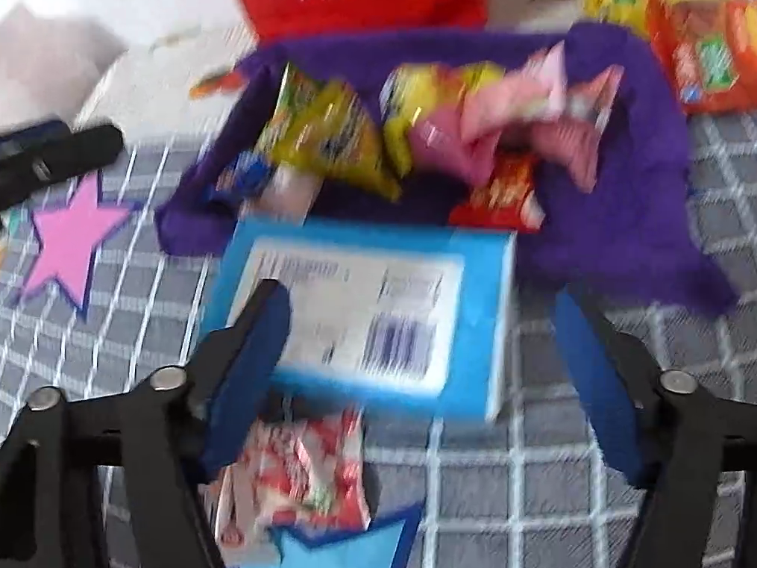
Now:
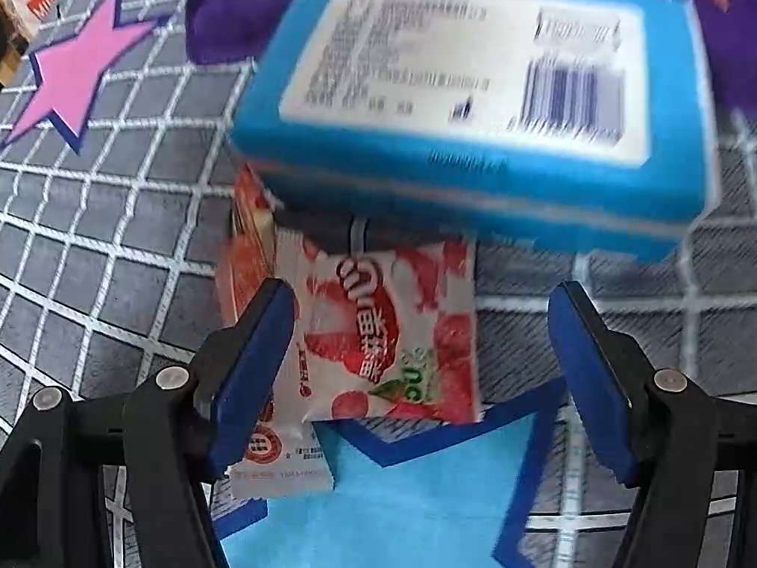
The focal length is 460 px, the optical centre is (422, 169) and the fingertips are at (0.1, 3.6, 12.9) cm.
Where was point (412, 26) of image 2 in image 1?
[301, 283]
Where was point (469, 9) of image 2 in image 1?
[338, 270]
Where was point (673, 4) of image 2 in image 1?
[495, 246]
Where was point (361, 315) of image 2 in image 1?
[287, 462]
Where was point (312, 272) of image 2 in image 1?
[256, 434]
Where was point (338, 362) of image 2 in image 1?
[276, 488]
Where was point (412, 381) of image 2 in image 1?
[321, 501]
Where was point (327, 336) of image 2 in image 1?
[268, 472]
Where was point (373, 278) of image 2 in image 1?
[292, 440]
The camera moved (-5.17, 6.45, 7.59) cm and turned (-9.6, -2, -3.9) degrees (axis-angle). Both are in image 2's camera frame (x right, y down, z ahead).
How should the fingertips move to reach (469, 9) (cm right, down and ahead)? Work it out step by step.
Same point in image 1: (338, 270)
Lens distortion: small
With the camera's turn undone = (338, 270) rotated by (9.6, 2, 3.9) degrees = (352, 186)
Parallax in y = 186 - 9 = 177 px
Pixels from centre = 186 - 169 = 17 px
Depth = (focal length * move down - pixels from centre * move ahead) / parallax = (460 * 6.45 - 17 * 7.59) / 177 = (2967 - 129.03) / 177 = 2837.97 / 177 = 16.0 cm
Right of the camera ≈ 1.7 cm
Down from the camera ≈ -5.8 cm
From the fingertips = (right, down, depth) - fingertips = (1.7, -5.8, 16.0) - (0.1, 3.6, 12.9) = (1.6, -9.4, 3.1) cm
Would the fingertips close on that exact spot? no
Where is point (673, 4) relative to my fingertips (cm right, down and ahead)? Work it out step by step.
Same point in image 1: (495, 246)
Lens distortion: too large to triangulate
Depth ≈ 14.2 cm
Right of the camera ≈ 9.2 cm
Down from the camera ≈ -6.0 cm
From the fingertips = (right, down, depth) - fingertips = (9.2, -6.0, 14.2) - (0.1, 3.6, 12.9) = (9.1, -9.6, 1.3) cm
Would the fingertips close on that exact spot? no
